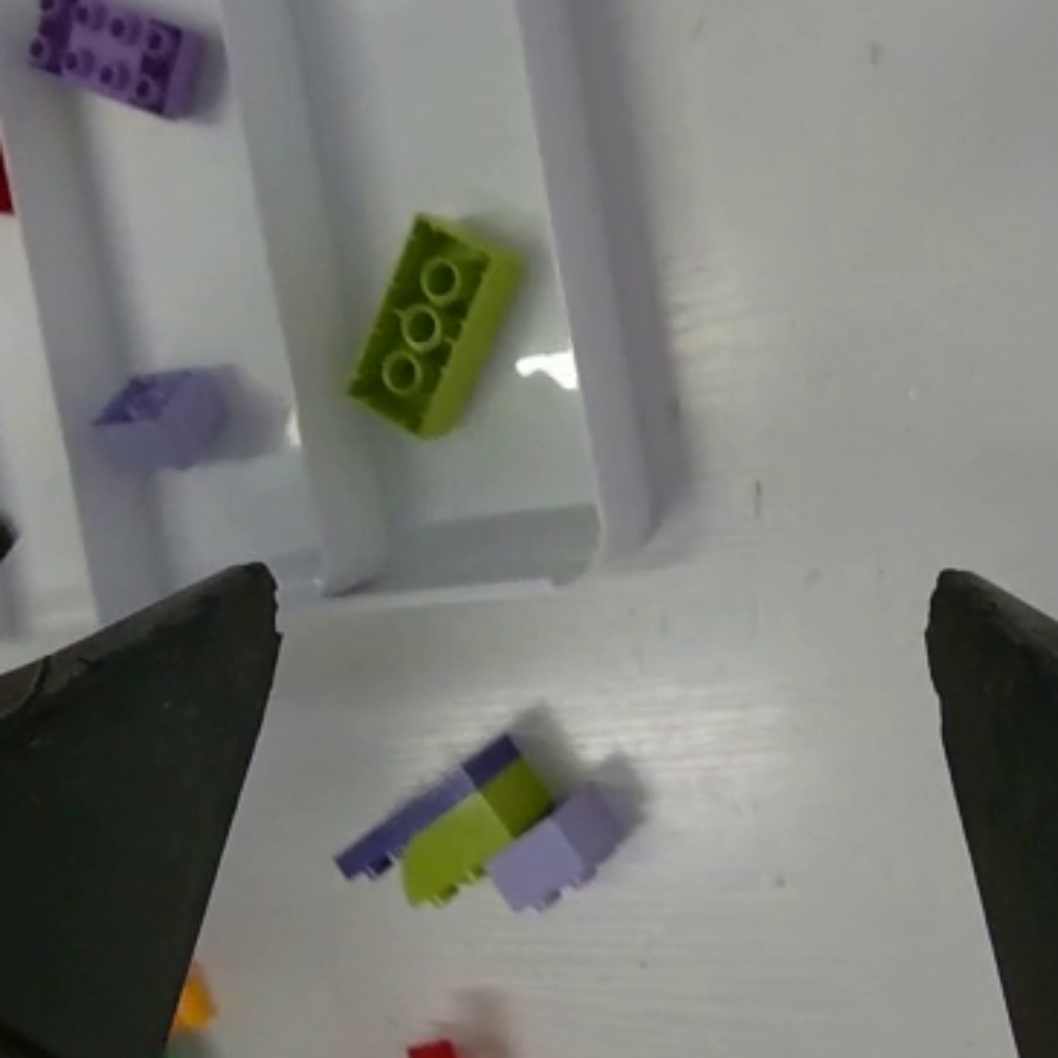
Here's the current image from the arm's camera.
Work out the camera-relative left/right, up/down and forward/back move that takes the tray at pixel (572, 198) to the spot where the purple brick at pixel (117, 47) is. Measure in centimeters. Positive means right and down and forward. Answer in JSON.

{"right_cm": -15.7, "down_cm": -6.1, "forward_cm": 4.2}

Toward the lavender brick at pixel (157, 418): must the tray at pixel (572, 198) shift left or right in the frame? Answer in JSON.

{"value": "left"}

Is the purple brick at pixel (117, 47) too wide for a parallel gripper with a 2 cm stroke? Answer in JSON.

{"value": true}

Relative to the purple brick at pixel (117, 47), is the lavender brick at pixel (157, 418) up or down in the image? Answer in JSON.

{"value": "down"}

